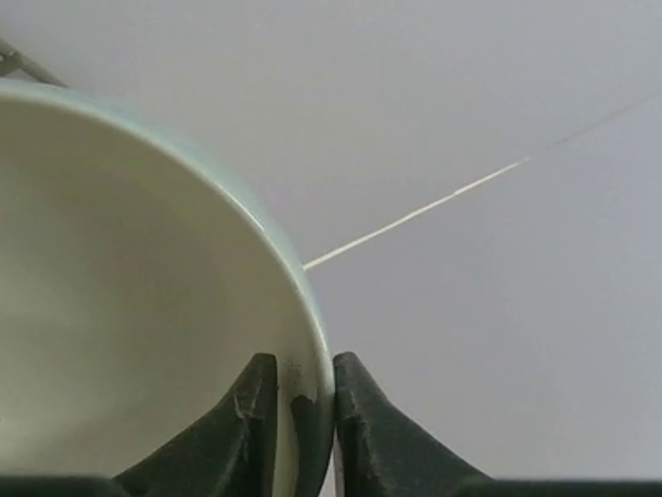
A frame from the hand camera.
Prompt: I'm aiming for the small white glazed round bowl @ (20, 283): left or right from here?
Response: Left.

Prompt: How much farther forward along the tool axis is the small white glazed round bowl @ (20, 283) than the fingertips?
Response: ~20 mm.

